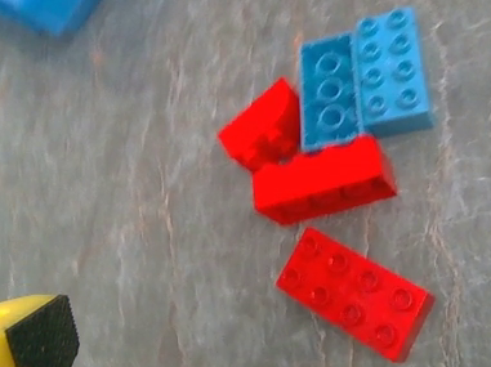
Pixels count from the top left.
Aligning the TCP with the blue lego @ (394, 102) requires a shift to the right.
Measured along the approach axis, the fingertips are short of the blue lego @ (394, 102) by 16.1 cm.
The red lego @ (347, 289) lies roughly 13.1 cm from the fingertips.
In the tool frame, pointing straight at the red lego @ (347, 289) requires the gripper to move down.
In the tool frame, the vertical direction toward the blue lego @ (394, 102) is down.
